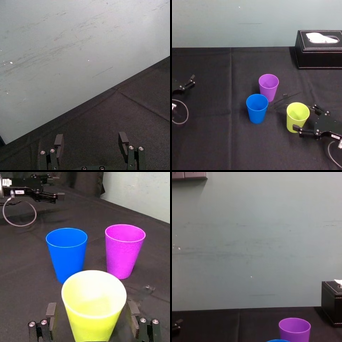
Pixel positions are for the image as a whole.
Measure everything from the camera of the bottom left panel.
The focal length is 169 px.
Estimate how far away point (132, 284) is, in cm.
28.8
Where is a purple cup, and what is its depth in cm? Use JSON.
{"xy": [124, 250], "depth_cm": 25.4}
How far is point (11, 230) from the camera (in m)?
0.461
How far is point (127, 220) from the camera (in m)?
0.512
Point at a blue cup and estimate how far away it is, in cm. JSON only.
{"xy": [66, 254], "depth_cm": 24.1}
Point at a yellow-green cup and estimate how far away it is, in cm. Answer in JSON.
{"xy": [93, 310], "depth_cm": 20.3}
